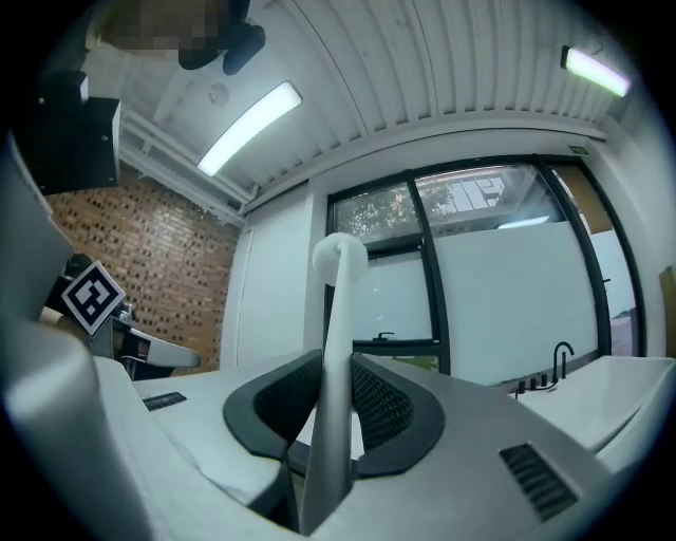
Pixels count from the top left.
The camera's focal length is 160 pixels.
<question>What's the distance from my viewpoint to the surface at x=268, y=219? (Unit: m) Round it. Digits only.</question>
<answer>2.2</answer>
<question>Tell me the distance from the camera to the surface at x=202, y=208. (Unit: m) Round it. Digits only.</question>
<answer>1.9</answer>
<question>So how far away from us is the surface at x=249, y=154 in this picture? (Unit: m) Round it. Digits only.</question>
<answer>1.7</answer>
<question>Tell me the distance from the camera to the surface at x=409, y=132. (Unit: m) Round it. Digits only.</question>
<answer>1.3</answer>
<question>Compute the norm of the vector from the surface at x=249, y=154 to the surface at x=409, y=132. (Unit: m) Round it. Digits only.</question>
<answer>2.0</answer>
<question>Is the surface at x=249, y=148 at less than 0.82 m from the camera? Return a boolean.</question>
<answer>False</answer>
<question>what is distance of the surface at x=220, y=165 to the camera
(Unit: m) Round it. Digits only.</question>
<answer>1.3</answer>
<question>Could you estimate how far the surface at x=461, y=203 is from the camera? (Unit: m) Round it. Digits only.</question>
<answer>1.4</answer>
